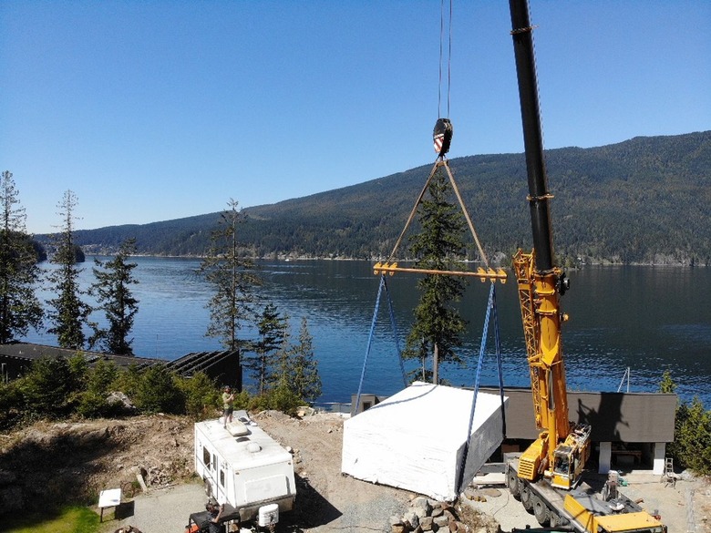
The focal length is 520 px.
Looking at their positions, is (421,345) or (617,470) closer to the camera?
(617,470)

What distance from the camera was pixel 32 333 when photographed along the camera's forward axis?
69.6m

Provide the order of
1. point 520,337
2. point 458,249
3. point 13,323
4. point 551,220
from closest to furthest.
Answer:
point 551,220, point 458,249, point 13,323, point 520,337

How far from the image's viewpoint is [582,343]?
66.9 metres

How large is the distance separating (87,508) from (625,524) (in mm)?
14916

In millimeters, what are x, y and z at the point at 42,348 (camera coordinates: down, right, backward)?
(4923, -18791, -31312)

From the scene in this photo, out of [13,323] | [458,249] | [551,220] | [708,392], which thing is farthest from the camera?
[708,392]

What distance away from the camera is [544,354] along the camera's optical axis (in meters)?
16.4

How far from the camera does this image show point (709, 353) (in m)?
62.0

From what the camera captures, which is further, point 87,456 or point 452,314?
point 452,314

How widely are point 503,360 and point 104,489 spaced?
4951 centimetres

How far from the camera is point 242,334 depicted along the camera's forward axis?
230 feet

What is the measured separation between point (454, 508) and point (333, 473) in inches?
170

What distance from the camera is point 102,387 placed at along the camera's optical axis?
21.7 metres

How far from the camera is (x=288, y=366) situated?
4138 centimetres

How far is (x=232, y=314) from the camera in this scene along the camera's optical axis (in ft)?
127

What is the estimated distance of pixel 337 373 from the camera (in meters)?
54.1

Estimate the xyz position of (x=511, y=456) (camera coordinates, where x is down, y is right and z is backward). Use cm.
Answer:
(734, 603, -2011)

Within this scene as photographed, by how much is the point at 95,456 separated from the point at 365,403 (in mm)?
10752

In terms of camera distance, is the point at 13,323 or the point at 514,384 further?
the point at 514,384

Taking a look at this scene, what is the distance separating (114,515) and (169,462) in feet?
9.85

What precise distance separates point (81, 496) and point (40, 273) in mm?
31544

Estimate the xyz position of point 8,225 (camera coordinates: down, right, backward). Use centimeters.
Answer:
(-290, -2451, -3688)
